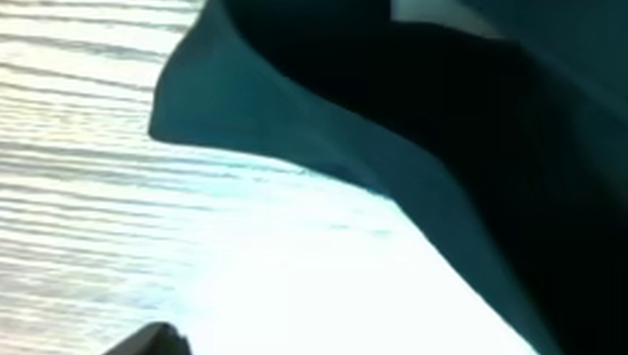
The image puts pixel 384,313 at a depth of 25.5 cm.
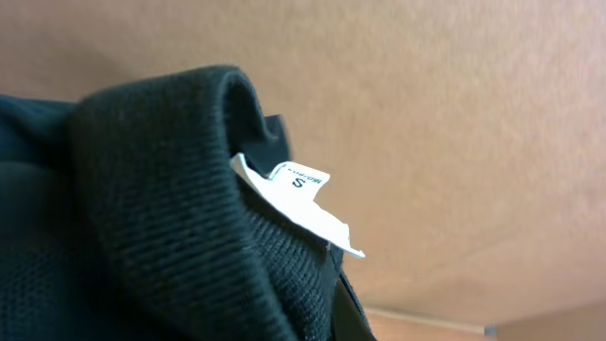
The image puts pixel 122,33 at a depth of 17.6 cm.
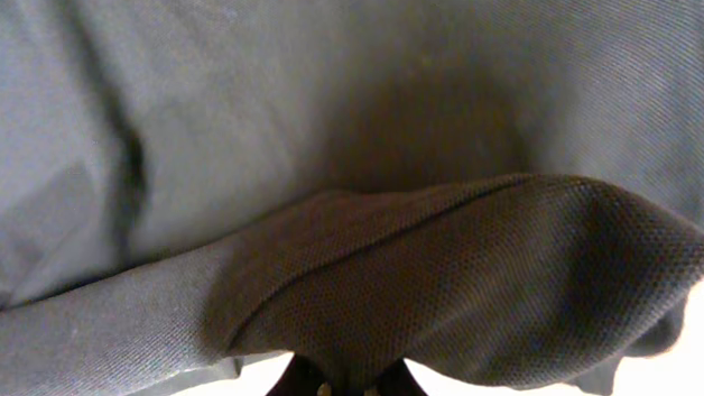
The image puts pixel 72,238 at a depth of 17.8 cm.
